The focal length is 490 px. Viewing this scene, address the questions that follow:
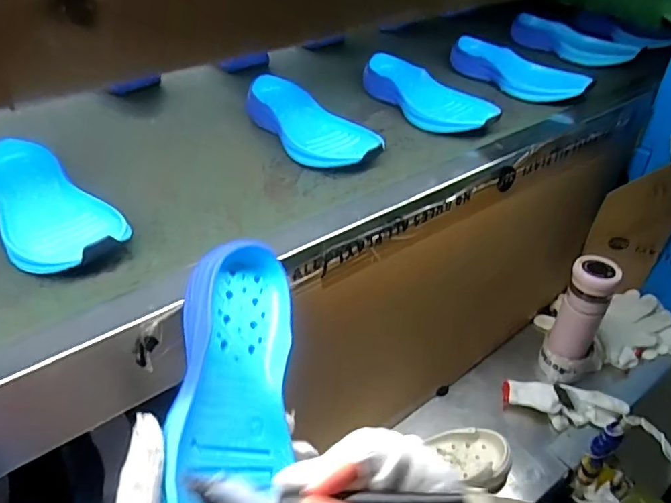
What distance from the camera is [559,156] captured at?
660 millimetres

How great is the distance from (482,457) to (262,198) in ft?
1.62

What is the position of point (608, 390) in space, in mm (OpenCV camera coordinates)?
(487, 248, 846)

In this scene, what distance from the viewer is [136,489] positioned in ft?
0.98

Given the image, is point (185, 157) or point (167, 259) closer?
point (167, 259)

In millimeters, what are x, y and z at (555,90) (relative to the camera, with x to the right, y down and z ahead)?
(331, -243, 721)

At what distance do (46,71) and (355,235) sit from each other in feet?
1.13

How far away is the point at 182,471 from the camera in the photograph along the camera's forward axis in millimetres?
315

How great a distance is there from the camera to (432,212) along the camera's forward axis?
22.13 inches

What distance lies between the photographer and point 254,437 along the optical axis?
1.175 ft

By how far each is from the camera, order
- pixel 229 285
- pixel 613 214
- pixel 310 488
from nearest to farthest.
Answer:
pixel 310 488 → pixel 229 285 → pixel 613 214

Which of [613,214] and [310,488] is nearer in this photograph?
[310,488]

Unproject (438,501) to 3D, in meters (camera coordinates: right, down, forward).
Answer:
(0.053, 0.127, 0.248)

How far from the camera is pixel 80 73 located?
8.03 inches

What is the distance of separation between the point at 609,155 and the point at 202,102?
639 mm

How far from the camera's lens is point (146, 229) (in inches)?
19.90

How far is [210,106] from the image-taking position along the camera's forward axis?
2.506ft

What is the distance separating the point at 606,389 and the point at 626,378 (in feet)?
0.14

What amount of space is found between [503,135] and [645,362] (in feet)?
1.79

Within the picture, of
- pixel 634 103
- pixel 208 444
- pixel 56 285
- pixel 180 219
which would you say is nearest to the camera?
pixel 208 444

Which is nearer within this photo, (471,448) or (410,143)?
(410,143)

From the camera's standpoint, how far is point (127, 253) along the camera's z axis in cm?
48.1

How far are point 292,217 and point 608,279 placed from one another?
496 mm
